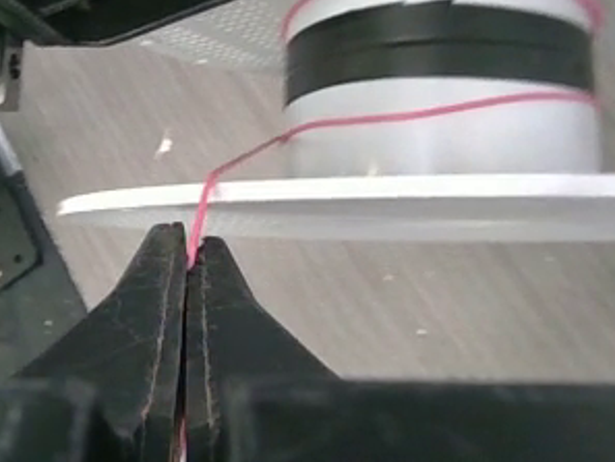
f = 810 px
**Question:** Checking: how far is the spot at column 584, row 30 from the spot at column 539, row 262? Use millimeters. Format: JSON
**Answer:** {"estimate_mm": 265}

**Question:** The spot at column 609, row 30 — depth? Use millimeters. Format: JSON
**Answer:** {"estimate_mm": 239}

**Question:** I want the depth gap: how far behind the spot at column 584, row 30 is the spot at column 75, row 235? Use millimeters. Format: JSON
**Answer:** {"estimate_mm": 331}

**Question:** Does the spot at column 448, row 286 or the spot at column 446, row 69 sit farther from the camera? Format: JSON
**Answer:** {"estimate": "spot at column 448, row 286"}

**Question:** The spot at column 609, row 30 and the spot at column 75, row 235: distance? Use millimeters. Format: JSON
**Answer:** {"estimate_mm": 385}

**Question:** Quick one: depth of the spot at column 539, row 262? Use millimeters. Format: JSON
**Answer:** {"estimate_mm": 453}

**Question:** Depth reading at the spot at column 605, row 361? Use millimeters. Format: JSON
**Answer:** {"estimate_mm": 439}

